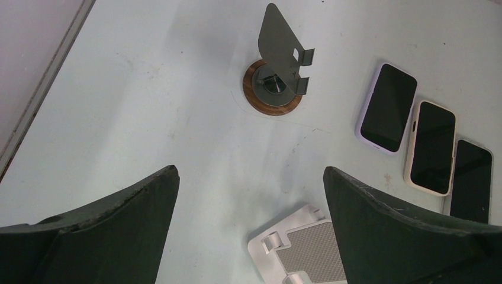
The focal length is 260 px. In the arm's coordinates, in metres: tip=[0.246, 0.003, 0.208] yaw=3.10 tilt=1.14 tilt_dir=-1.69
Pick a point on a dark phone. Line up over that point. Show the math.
Dark phone: at (392, 96)
Where the gripper would land: (226, 192)
Gap right in the picture ≈ 0.269 m
Gap up in the picture ≈ 0.155 m
Picture right, in the arm's axes = (cos(yaw), sin(yaw)) = (cos(3.10), sin(3.10)) = (-0.999, 0.042)
Picture up, in the arm's axes = (-sin(yaw), cos(yaw)) = (-0.042, -0.999)
Move = gap right × picture right + gap up × picture up = 0.269 × (-0.999, 0.042) + 0.155 × (-0.042, -0.999) = (-0.275, -0.144) m
New position = tip + move = (0.246, 0.003) + (-0.275, -0.144) = (-0.029, -0.141) m
Distance to move = √((-0.275)² + (-0.144)²) = 0.310 m
Lined up before the move (within 0.02 m)? 0.310 ≥ 0.02, so no
